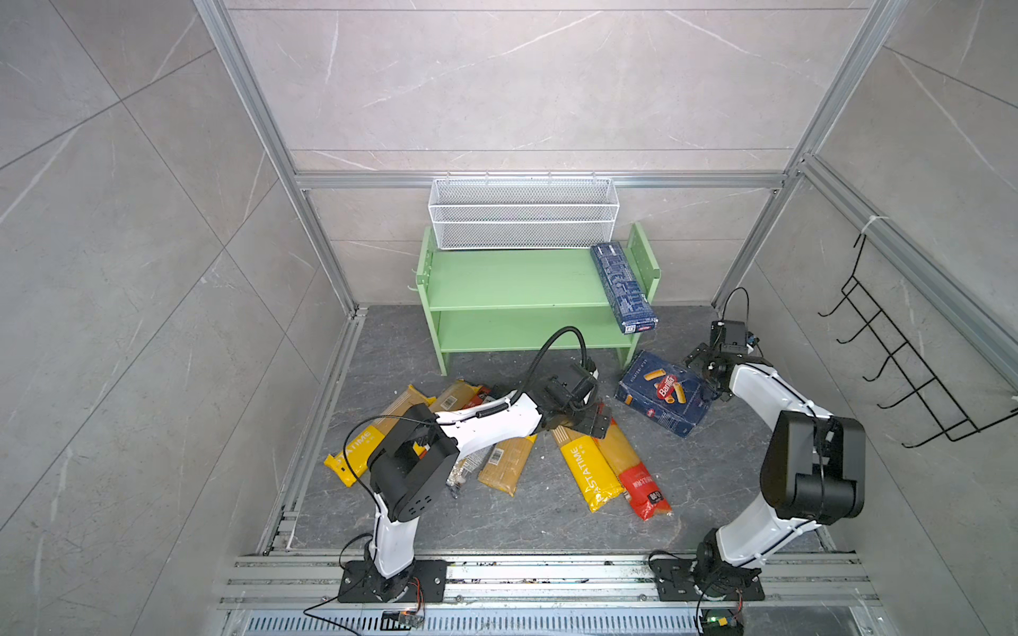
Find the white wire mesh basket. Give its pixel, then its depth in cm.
(459, 220), 101.9 cm
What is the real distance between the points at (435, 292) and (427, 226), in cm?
16.2
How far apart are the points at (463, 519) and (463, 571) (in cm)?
9.7
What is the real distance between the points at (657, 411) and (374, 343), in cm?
80.2
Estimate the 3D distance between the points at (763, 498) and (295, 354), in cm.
103.2
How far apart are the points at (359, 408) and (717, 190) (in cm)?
106.8
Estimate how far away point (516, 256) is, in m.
0.952
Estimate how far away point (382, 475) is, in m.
0.499
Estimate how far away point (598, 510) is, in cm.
83.4
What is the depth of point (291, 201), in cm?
94.9
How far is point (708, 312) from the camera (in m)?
1.258
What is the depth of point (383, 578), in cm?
62.3
